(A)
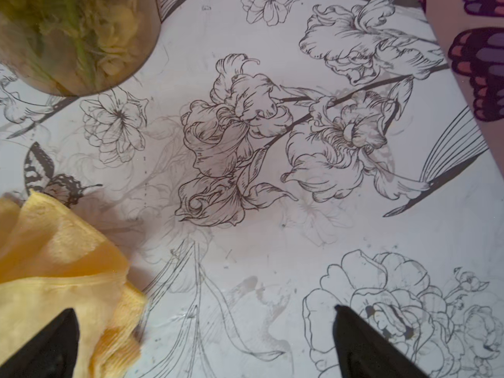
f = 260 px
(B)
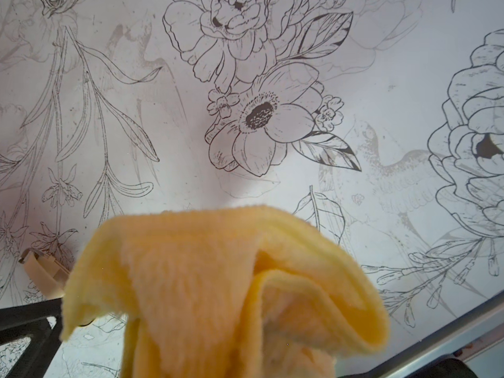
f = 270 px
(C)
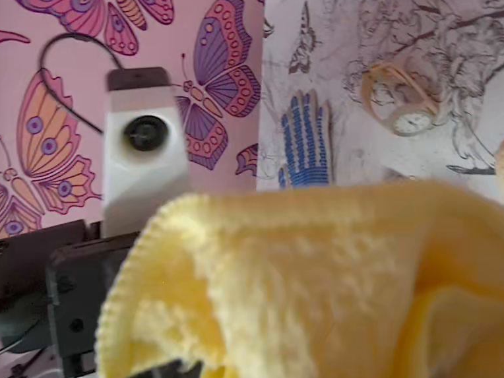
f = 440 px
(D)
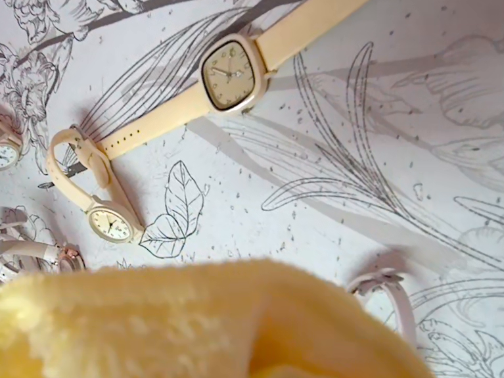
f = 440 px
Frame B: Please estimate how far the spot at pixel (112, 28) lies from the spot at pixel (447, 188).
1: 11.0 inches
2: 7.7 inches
1
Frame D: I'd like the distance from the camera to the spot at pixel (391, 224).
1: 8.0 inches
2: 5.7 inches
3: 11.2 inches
1
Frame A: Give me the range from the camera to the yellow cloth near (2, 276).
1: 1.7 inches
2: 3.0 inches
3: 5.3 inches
3
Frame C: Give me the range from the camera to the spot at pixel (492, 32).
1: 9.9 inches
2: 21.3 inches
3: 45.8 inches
1
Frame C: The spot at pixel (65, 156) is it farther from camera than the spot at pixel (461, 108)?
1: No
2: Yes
2
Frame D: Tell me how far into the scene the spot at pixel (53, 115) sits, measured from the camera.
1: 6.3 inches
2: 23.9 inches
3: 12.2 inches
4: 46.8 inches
3
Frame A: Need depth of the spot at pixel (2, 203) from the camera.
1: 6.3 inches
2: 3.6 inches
1
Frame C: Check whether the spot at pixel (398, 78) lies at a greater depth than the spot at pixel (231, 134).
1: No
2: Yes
1
